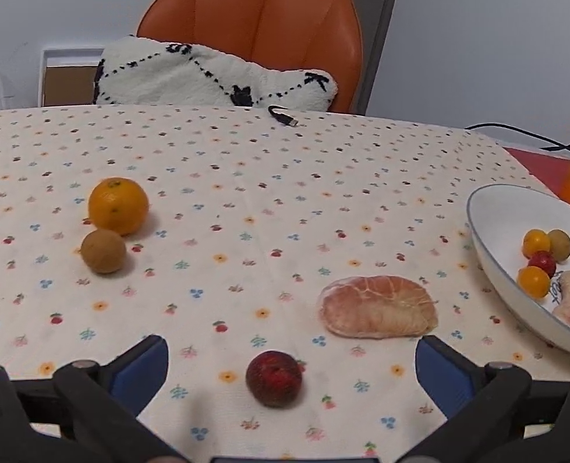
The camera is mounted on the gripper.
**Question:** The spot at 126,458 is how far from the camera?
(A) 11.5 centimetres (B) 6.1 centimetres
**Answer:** (B) 6.1 centimetres

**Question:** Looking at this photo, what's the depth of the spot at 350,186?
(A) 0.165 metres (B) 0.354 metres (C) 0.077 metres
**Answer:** (B) 0.354 metres

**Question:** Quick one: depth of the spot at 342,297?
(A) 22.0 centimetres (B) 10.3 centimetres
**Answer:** (A) 22.0 centimetres

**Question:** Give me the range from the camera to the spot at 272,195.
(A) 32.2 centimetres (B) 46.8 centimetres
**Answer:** (A) 32.2 centimetres

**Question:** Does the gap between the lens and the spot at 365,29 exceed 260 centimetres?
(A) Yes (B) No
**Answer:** (B) No

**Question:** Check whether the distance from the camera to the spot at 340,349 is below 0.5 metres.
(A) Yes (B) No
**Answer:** (A) Yes

